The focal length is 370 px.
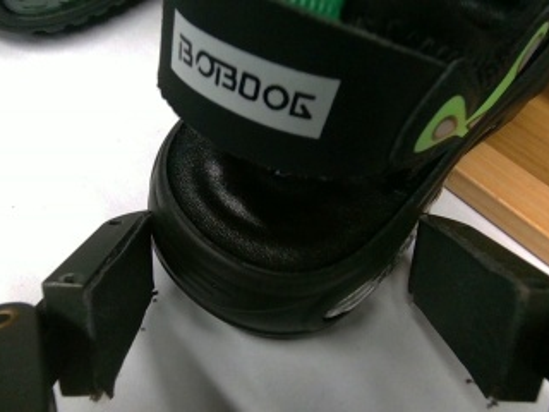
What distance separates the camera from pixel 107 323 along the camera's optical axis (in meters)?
0.07

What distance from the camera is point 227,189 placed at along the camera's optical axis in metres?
0.08

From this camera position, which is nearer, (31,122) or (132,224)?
(132,224)

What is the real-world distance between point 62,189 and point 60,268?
6.6 cm

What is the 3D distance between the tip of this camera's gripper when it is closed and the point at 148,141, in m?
0.06

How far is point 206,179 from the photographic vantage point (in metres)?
0.08

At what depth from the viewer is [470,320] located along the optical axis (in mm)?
76

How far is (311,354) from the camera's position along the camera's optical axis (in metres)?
0.10

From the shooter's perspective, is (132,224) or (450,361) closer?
(132,224)

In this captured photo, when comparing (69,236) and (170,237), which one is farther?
(69,236)

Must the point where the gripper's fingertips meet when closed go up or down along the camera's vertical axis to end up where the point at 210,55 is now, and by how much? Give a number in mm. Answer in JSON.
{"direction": "up", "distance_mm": 28}

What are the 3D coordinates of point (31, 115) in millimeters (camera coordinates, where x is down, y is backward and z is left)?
(-33, -130, 89)

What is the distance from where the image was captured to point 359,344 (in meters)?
0.11

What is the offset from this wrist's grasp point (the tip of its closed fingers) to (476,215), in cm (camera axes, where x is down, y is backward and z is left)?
(-0.3, -2.3, -7.1)

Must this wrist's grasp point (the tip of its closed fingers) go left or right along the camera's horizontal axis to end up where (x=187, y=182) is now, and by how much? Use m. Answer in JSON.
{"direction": "left", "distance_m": 0.018}

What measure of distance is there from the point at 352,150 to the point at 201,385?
74mm

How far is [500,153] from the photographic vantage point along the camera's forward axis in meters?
0.14

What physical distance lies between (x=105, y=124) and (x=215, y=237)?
0.281 feet

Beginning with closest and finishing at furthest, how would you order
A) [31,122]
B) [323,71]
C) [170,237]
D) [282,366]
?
[323,71] < [170,237] < [282,366] < [31,122]

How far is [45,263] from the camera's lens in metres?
0.10

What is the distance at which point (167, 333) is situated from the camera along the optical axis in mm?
101

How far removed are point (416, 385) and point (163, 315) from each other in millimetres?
72

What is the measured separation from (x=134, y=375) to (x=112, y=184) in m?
0.06

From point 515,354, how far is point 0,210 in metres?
0.14

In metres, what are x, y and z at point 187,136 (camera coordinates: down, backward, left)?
(-0.016, -0.082, 0.020)

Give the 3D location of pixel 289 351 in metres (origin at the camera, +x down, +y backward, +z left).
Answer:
(0.040, -0.104, -0.004)

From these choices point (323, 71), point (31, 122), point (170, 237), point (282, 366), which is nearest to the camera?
point (323, 71)
